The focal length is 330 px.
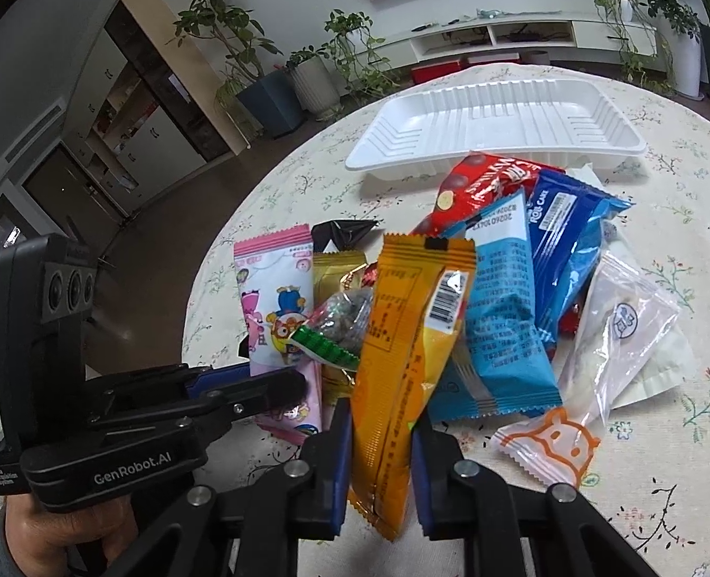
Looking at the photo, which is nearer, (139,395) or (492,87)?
(139,395)

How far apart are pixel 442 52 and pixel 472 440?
7.255 ft

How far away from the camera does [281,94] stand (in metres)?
2.105

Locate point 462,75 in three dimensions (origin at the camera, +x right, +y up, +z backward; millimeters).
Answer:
(172, 371, -444)

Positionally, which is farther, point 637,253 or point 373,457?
point 637,253

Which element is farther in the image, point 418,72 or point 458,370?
point 418,72

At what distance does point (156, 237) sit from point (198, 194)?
0.556m

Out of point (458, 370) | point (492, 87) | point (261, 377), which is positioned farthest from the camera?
point (492, 87)

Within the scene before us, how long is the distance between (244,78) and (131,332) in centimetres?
207.4

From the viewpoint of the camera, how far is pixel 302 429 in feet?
0.471

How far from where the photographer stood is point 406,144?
0.343 meters

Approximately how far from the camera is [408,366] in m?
0.091

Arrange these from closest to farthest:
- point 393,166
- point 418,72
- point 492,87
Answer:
point 393,166
point 492,87
point 418,72

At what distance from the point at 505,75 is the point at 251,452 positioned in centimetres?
57.1

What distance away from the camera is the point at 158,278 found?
1942mm

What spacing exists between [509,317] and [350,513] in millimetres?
112

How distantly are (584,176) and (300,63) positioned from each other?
2285mm

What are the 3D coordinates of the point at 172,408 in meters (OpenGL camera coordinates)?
(-0.078, -0.048, -0.114)

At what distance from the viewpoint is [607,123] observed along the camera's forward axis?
0.212 meters

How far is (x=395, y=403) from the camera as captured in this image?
9.1 cm

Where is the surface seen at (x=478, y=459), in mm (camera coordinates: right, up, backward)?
(54, -74, -120)

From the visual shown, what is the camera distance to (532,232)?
0.425ft

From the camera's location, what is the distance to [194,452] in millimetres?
105
